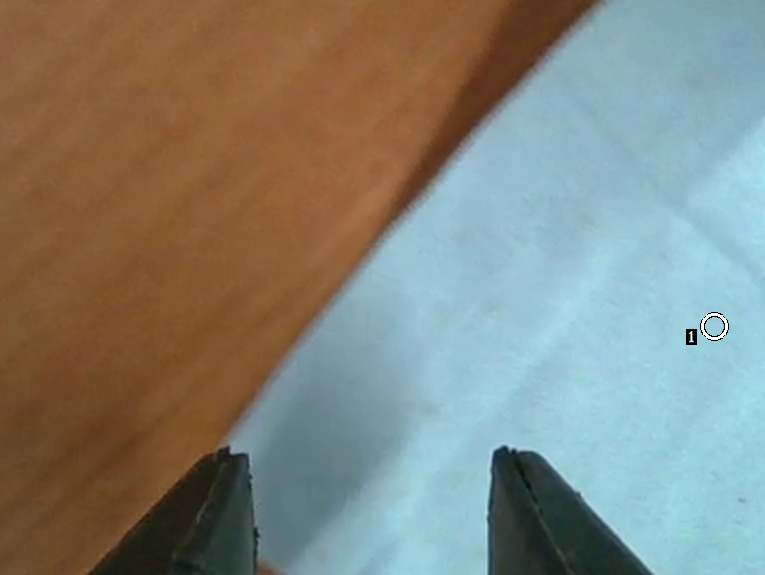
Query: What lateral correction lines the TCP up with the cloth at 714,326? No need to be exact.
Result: Right 0.05m
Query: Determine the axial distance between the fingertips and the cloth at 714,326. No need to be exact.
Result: 0.03m
